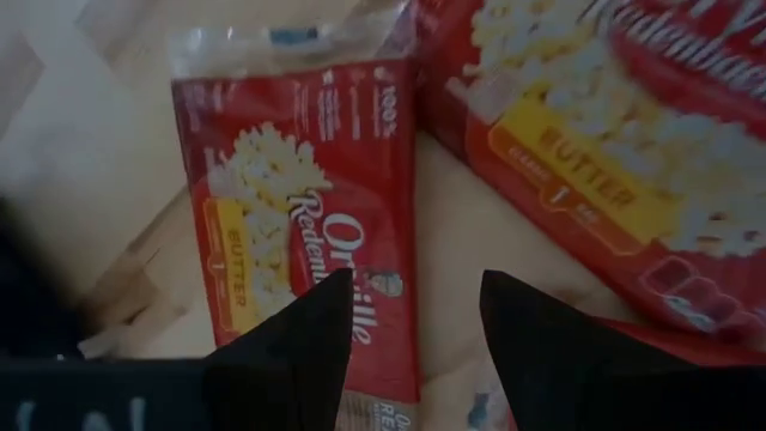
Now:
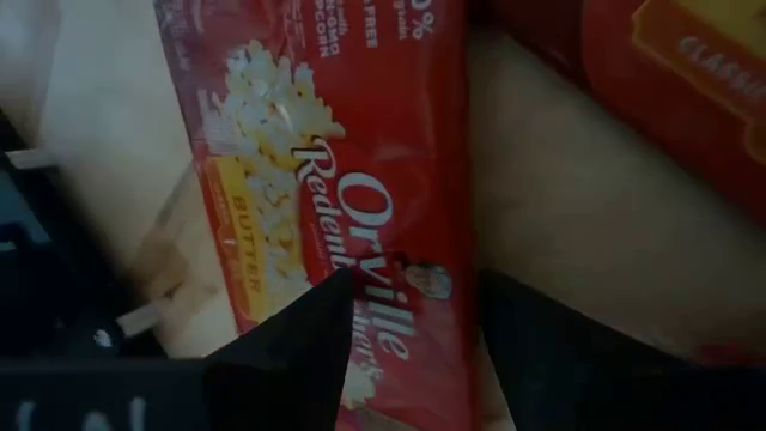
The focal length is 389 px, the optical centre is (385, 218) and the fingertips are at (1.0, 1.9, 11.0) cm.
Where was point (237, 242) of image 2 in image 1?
[227, 266]
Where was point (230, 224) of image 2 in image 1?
[222, 252]
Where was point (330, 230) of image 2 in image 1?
[314, 254]
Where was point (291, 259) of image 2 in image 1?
[278, 277]
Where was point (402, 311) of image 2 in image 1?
[367, 308]
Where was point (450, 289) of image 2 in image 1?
[401, 289]
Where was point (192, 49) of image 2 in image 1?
[206, 121]
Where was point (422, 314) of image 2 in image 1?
[382, 309]
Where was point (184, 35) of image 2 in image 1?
[201, 110]
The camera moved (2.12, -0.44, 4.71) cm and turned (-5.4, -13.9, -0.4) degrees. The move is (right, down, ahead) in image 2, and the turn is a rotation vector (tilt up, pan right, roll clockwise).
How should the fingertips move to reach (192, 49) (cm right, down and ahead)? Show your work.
In image 1: (206, 121)
Lens distortion: small
With the camera's turn undone = (206, 121) rotated by (5.4, 13.9, 0.4) degrees = (308, 89)
Parallax in x = 308 − 192 = 116 px
Pixels from centre = 308 − 385 = -77 px
Depth = (focal length × move right − pixels from centre × move ahead) ÷ parallax = (389 × 2.12 − (-77) × 4.71) ÷ 116 = (824.68 − (-362.67)) ÷ 116 = 1187.35 ÷ 116 = 10.2 cm
Right of the camera = (x − centre x) × depth ÷ focal length = (192 − 385) × 10.2 ÷ 389 = -5.1 cm
Down from the camera = (y − centre y) × depth ÷ focal length = (49 − 218) × 10.2 ÷ 389 = -4.4 cm
From the fingertips = (right, down, depth) − fingertips = (-5.1, -4.4, 10.2) − (1.0, 1.9, 11.0) = (-6.1, -6.3, -0.8) cm
Between the fingers? no
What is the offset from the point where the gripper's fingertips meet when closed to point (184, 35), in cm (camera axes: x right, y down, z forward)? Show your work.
In image 1: (201, 110)
Lens distortion: small
With the camera's turn undone = (201, 110) rotated by (5.4, 13.9, 0.4) degrees = (304, 79)
Parallax in x = 304 − 184 = 120 px
Pixels from centre = 304 − 385 = -81 px
Depth = (focal length × move right − pixels from centre × move ahead) ÷ parallax = (389 × 2.12 − (-81) × 4.71) ÷ 120 = (824.68 − (-381.51)) ÷ 120 = 1206.19 ÷ 120 = 10.1 cm
Right of the camera = (x − centre x) × depth ÷ focal length = (184 − 385) × 10.1 ÷ 389 = -5.2 cm
Down from the camera = (y − centre y) × depth ÷ focal length = (35 − 218) × 10.1 ÷ 389 = -4.8 cm
From the fingertips = (right, down, depth) − fingertips = (-5.2, -4.8, 10.1) − (1.0, 1.9, 11.0) = (-6.2, -6.7, -0.9) cm
Between the fingers? no
